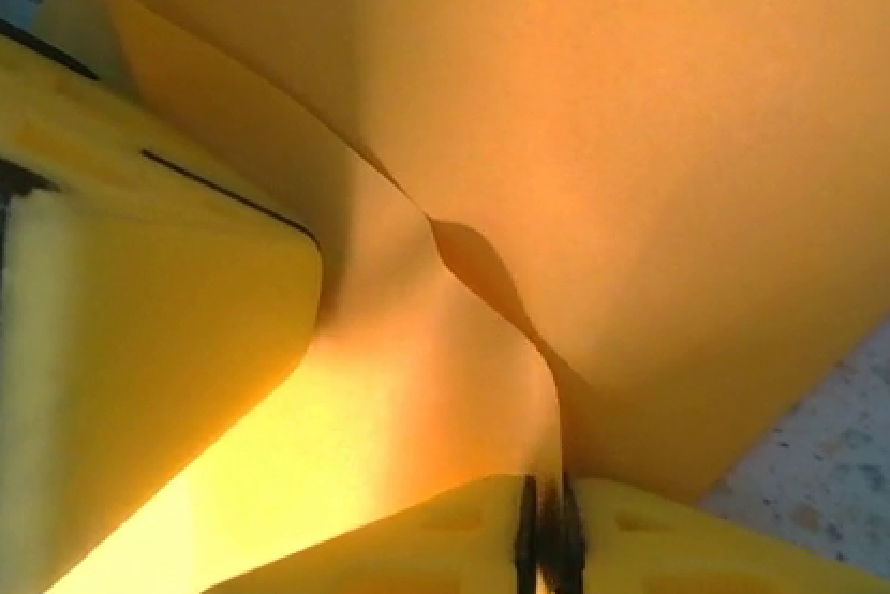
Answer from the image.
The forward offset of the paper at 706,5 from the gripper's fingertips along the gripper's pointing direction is 0.011 m.
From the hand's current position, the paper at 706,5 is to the right.
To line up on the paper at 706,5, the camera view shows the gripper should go up.
